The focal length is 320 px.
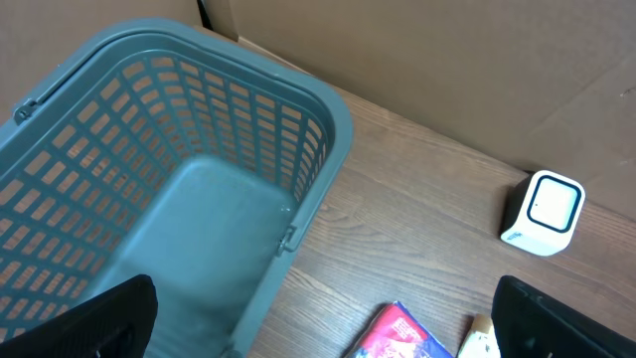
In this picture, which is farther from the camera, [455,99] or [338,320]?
[455,99]

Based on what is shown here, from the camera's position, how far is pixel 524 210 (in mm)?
538

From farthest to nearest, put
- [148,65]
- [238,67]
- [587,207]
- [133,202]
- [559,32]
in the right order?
[587,207] > [133,202] > [559,32] > [148,65] > [238,67]

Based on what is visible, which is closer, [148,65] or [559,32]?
[148,65]

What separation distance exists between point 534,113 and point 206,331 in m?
0.63

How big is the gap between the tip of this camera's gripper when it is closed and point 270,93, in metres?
0.30

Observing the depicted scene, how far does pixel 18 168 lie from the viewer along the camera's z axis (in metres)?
0.32

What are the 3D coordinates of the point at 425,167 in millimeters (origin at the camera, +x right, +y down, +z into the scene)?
(210, -24, 634)

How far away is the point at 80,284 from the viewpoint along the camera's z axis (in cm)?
47.0

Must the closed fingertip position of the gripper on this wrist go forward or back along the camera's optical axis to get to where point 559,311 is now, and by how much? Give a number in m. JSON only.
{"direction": "back", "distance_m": 0.026}

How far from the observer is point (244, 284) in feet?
1.67

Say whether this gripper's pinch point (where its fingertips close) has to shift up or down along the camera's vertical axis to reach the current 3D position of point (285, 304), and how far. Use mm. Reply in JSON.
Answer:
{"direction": "down", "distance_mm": 164}

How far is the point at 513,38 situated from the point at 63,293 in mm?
736

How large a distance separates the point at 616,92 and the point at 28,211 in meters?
0.76

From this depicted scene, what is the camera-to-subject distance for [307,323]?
0.50 metres

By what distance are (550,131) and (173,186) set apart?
0.66 metres

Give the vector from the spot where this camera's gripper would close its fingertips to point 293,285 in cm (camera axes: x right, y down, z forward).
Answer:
(-4.0, 13.8, 42.7)

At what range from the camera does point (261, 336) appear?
489 mm

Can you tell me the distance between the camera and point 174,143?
0.53 metres

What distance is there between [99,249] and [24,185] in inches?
6.55

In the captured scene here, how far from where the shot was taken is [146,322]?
0.296 ft

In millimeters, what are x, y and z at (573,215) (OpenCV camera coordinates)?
(422, 59, 529)

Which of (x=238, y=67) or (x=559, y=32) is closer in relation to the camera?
(x=238, y=67)

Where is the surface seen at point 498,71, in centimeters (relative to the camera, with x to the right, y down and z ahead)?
(28.6, -17.3, 51.0)

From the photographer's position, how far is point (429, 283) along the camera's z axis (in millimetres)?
540

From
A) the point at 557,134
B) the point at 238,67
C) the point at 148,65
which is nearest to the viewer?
the point at 238,67

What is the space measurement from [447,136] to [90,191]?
62.9cm
